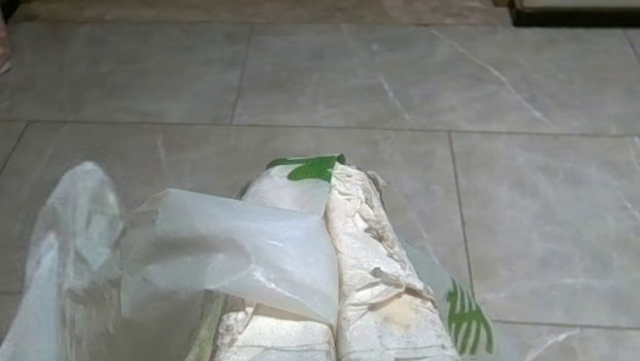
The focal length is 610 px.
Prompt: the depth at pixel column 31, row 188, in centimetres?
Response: Approx. 105 centimetres.

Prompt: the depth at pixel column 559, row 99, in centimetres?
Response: Approx. 125 centimetres.

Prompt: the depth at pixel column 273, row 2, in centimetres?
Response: Approx. 151 centimetres.

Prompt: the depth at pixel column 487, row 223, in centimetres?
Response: Approx. 101 centimetres.

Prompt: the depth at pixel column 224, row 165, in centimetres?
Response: Approx. 110 centimetres.

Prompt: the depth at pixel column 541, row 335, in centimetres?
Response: Approx. 87 centimetres.

